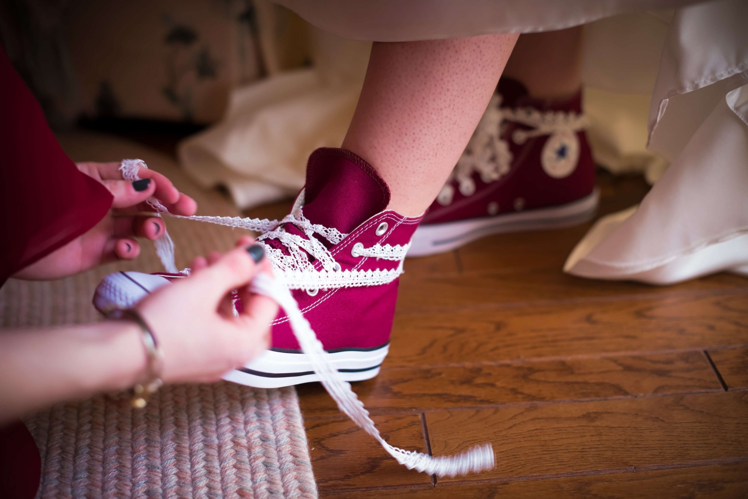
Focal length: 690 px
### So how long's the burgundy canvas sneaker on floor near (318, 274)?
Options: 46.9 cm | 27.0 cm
27.0 cm

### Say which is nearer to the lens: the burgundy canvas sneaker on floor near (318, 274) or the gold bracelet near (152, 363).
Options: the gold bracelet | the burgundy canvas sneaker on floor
the gold bracelet

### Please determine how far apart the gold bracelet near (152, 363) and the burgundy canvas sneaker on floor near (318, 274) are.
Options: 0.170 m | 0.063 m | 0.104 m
0.170 m

